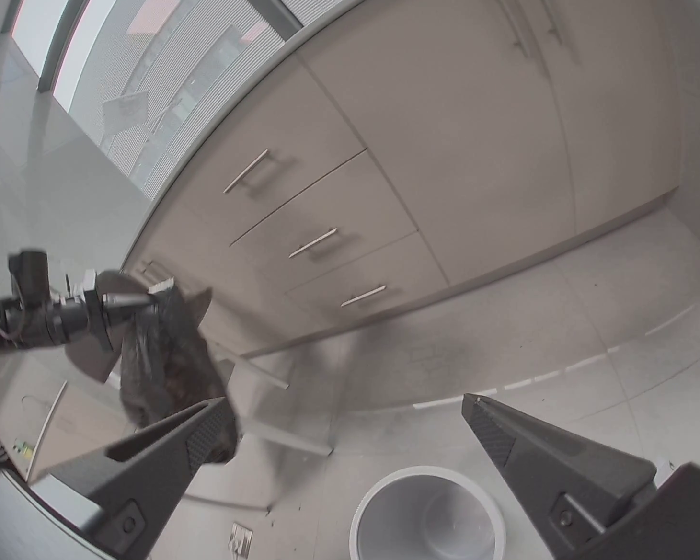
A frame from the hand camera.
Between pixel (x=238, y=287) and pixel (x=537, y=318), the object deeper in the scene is pixel (x=238, y=287).
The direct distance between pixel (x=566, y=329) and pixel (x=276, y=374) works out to 109.1cm.
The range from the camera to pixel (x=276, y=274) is 70.9cm.
